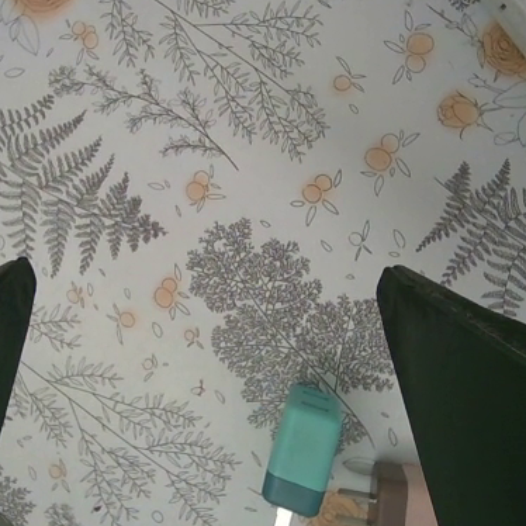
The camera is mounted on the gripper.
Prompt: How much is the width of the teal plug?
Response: It's about 27 mm across.

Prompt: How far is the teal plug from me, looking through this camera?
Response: It's about 242 mm away.

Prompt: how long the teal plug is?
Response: close to 55 mm

